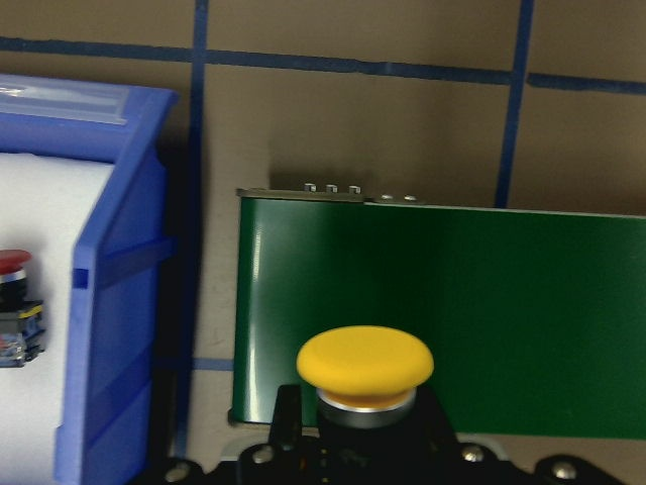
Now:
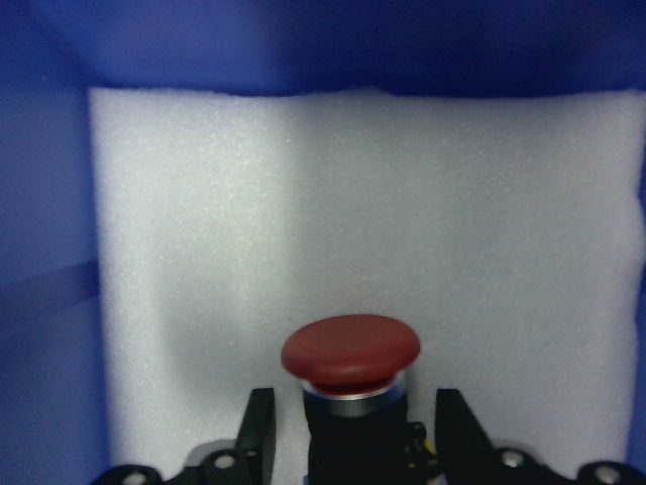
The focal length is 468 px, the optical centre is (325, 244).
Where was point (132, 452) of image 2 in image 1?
out of view
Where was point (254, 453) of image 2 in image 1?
on the gripper
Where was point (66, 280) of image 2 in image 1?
out of view
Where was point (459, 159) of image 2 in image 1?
[69, 187]
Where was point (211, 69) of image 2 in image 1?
out of view
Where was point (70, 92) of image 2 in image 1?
out of view
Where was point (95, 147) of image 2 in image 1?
out of view
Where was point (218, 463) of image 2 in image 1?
on the gripper
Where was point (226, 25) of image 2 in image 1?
out of view
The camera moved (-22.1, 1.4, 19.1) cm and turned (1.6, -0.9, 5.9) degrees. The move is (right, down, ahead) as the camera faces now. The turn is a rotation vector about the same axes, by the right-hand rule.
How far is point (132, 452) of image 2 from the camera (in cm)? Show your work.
Match in image 1: out of view, so can't triangulate
Estimated depth ≈ 15.7 cm
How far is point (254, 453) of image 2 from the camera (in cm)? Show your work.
Match in image 1: it moves with the camera, so can't triangulate
Estimated depth ≈ 12.4 cm
